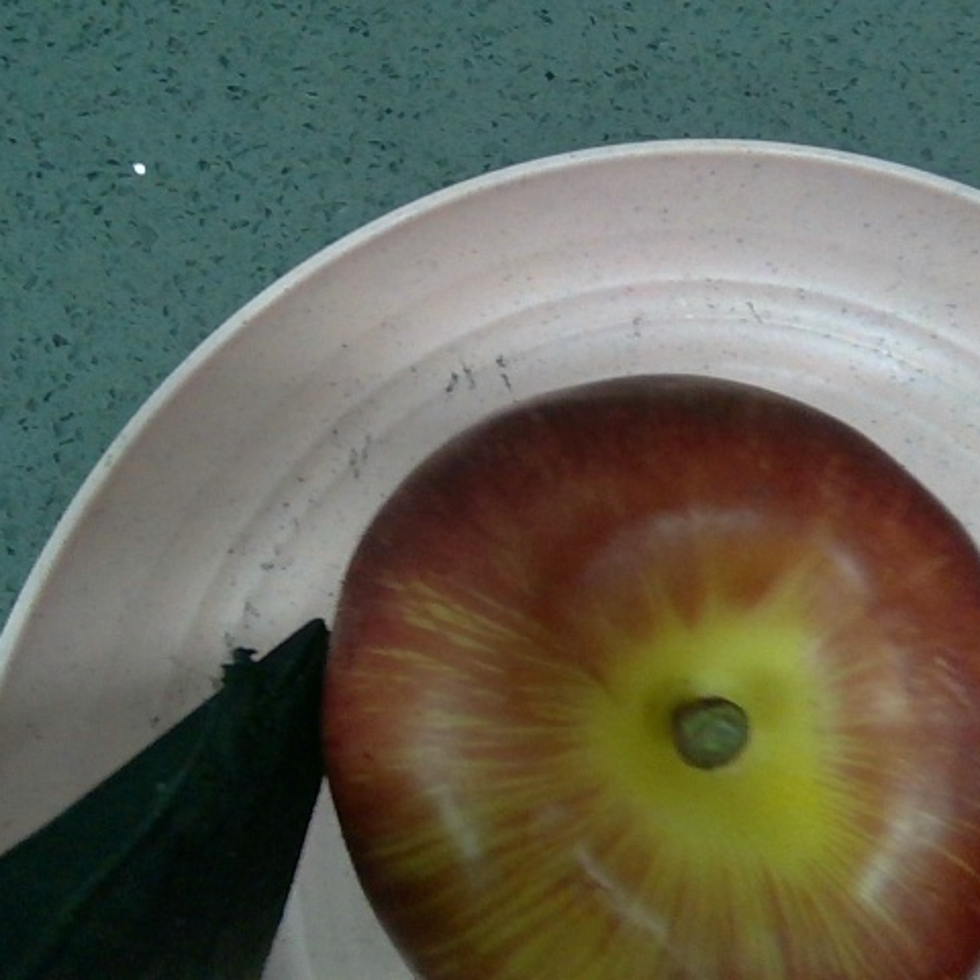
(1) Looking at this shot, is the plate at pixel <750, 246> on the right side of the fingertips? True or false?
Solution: True
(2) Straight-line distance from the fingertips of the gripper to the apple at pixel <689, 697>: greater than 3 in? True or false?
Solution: False
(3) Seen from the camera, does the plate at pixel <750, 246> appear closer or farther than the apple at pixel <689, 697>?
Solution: Farther
